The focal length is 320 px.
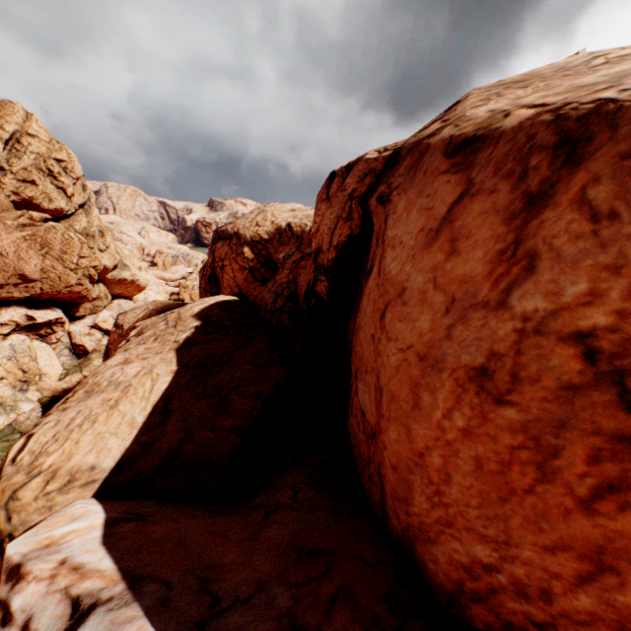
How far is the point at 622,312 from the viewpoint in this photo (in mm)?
3086

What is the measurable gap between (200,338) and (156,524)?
808 centimetres

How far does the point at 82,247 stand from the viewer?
4069cm

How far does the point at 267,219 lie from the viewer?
2125cm

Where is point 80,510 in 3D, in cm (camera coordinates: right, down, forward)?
(-529, 438, 709)

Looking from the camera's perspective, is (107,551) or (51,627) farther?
(107,551)

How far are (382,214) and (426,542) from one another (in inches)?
311

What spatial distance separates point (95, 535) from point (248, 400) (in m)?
5.38

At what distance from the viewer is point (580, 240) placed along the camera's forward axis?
334cm

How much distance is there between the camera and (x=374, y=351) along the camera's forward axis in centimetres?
814

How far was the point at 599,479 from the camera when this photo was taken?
11.2ft

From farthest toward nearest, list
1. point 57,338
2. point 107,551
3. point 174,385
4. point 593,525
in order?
point 57,338 → point 174,385 → point 107,551 → point 593,525

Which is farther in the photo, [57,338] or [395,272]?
[57,338]

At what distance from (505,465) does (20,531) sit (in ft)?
39.5

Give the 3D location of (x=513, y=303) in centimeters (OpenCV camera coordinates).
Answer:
(247, -15, 395)

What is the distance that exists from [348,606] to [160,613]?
283 cm

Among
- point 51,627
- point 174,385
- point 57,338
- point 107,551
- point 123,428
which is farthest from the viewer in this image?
point 57,338

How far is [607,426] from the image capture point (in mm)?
3293

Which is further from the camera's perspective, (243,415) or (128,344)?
(128,344)

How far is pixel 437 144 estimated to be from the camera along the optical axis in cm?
707

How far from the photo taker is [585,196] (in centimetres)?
334

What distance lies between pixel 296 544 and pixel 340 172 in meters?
12.6

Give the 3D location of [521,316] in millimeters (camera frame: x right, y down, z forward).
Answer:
(2508, 18, 3850)
